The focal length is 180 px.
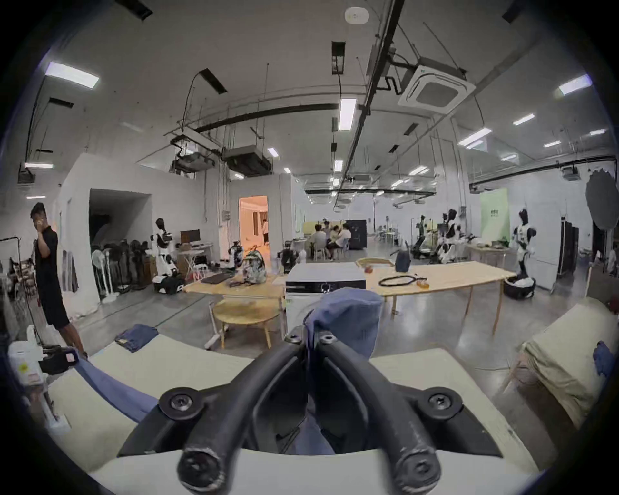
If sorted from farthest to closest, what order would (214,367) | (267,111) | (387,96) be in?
(387,96) > (267,111) > (214,367)

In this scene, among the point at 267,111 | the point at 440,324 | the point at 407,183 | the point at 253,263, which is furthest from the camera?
the point at 407,183

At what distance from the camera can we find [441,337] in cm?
160.8

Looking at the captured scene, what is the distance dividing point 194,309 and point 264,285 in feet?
6.28

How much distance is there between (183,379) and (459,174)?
25.085 feet

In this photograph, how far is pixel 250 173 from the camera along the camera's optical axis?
580.6cm

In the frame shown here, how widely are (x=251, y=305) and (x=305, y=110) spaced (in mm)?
3744

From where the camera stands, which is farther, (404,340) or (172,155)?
(172,155)

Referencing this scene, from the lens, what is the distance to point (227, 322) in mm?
1449

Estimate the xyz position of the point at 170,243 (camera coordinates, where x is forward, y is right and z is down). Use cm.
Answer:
(324.1, -301.6, -9.3)

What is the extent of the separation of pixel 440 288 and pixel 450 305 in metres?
1.76

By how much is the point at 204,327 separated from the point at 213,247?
4297 mm

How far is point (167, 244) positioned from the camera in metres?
3.09

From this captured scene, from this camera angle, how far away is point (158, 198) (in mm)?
3834

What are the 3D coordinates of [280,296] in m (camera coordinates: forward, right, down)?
(1.324, -0.217, 0.362)

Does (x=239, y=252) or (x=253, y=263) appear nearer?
(x=253, y=263)

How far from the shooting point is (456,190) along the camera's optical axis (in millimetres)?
4672

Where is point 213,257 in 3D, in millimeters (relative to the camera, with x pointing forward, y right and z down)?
(5746, -3290, 351)

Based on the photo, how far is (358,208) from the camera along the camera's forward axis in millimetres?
7231

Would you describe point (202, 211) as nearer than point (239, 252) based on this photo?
No

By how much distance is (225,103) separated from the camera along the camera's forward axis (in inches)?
159.92

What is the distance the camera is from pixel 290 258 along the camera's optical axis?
8.514ft

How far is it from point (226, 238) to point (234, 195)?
5.269 ft
